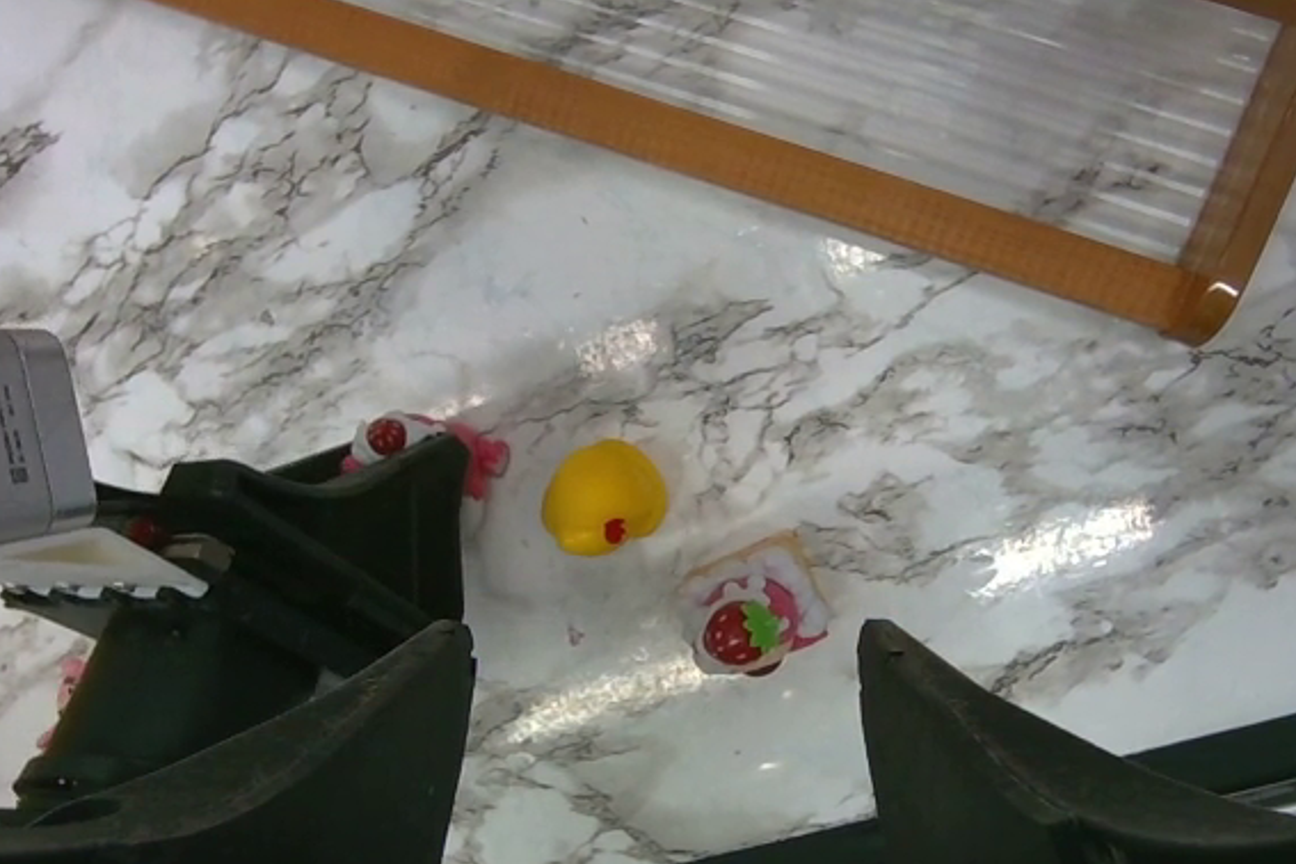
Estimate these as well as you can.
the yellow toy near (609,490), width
Approx. 5 cm.

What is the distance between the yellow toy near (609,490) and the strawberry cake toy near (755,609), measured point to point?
Approx. 6 cm.

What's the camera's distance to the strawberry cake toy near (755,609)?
Approx. 29 cm.

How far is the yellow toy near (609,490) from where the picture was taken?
Approx. 31 cm.

